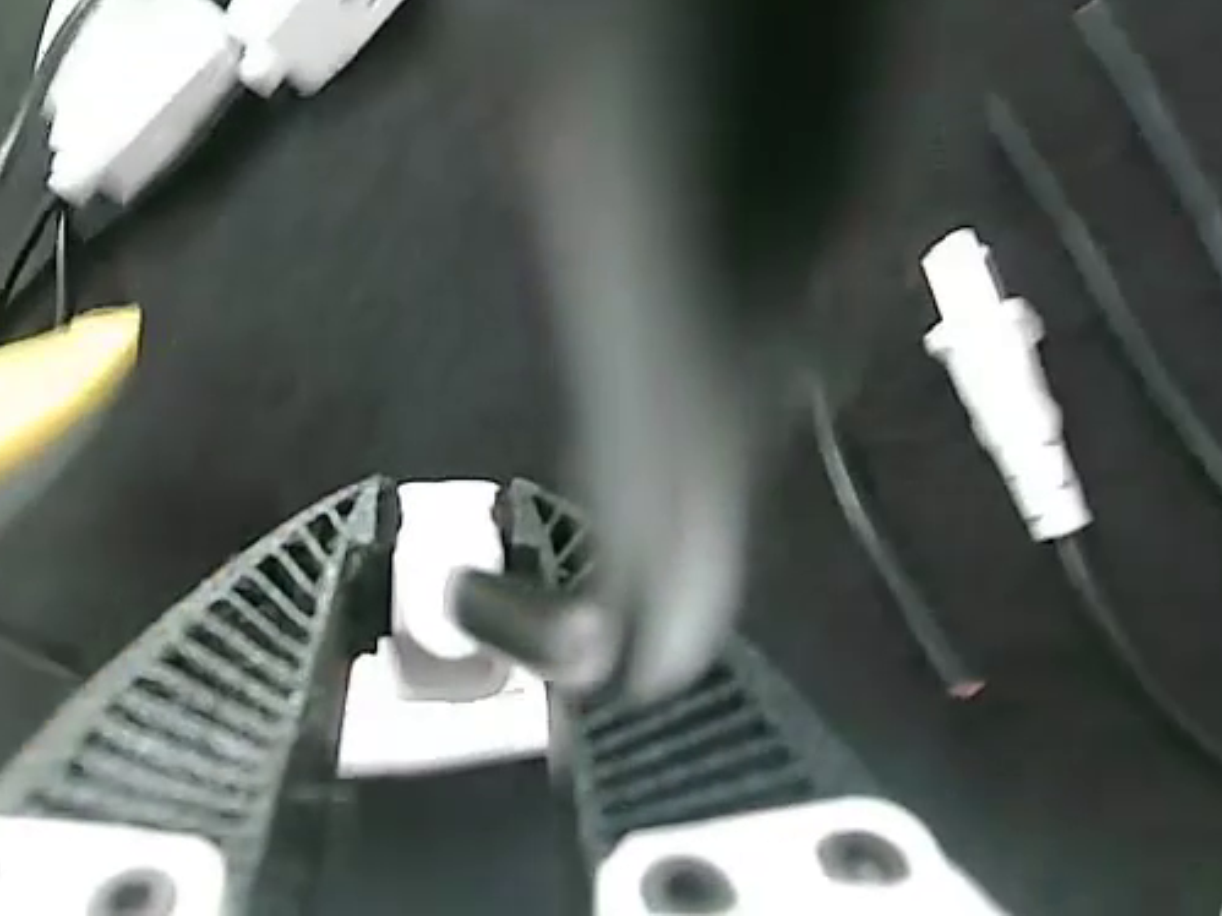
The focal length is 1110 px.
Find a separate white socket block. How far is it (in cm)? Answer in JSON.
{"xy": [162, 72], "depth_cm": 26.7}
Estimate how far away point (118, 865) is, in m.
0.072
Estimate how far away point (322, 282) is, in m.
0.249
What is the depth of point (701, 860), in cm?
7.5
